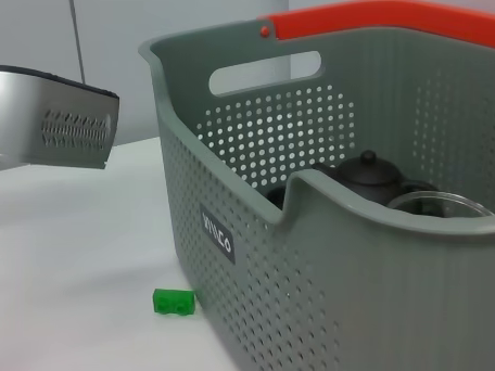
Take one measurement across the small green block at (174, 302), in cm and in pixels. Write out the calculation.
True size ≈ 3.1 cm
Edges: (153, 301), (194, 303)
Apparent size = sqrt((194 - 153)^2 + (303 - 301)^2) = 41 px
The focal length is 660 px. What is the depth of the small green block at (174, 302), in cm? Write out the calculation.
Depth = focal length * true size / apparent size = 660 * 3.1 / 41 = 49.9 cm
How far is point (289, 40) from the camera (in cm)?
56.4
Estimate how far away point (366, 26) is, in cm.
57.8
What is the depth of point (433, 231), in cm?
23.2
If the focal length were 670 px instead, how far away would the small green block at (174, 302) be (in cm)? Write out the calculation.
Depth = focal length * true size / apparent size = 670 * 3.1 / 41 = 50.7 cm
